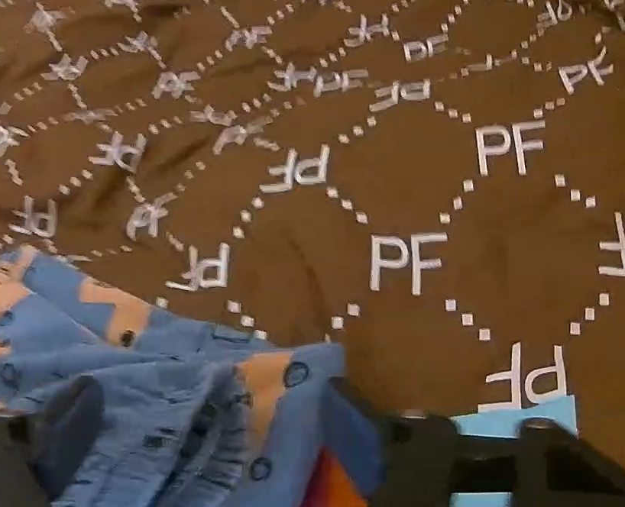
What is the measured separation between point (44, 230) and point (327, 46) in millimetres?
245

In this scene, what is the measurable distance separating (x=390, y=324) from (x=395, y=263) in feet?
0.086

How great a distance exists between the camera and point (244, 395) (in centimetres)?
18.7

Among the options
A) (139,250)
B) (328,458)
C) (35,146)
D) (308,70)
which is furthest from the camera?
(308,70)

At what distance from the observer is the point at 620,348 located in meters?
0.181

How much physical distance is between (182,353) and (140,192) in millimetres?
149

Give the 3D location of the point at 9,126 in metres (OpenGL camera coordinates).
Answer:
(-0.220, 0.095, -0.370)

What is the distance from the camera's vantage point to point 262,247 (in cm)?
25.6

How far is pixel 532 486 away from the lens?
72mm

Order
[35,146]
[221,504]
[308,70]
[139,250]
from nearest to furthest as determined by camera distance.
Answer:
[221,504] → [139,250] → [35,146] → [308,70]

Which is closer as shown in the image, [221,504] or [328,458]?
[221,504]

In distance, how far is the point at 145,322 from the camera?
241 millimetres

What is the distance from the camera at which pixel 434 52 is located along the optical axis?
0.365 metres

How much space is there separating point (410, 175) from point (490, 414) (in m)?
0.111

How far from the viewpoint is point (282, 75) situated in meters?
0.406

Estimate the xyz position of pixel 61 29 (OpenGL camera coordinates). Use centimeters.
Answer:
(-21.1, 19.6, -43.2)

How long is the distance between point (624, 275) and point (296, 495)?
14.5 centimetres

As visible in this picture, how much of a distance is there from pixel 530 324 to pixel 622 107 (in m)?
0.112

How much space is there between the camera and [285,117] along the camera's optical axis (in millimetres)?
321

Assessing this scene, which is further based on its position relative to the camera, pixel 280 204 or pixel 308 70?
pixel 308 70

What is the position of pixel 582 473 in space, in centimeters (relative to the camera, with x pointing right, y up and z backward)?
(4.4, -3.4, -7.9)

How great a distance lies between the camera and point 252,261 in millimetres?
254
